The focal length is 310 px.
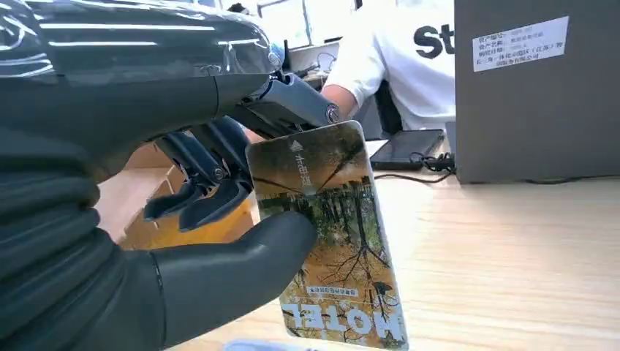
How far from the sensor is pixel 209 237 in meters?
0.297

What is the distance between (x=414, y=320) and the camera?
0.206m

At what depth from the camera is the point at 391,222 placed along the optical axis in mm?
323

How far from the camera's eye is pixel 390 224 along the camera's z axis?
319 mm

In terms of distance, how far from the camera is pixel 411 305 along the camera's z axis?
21.8 cm
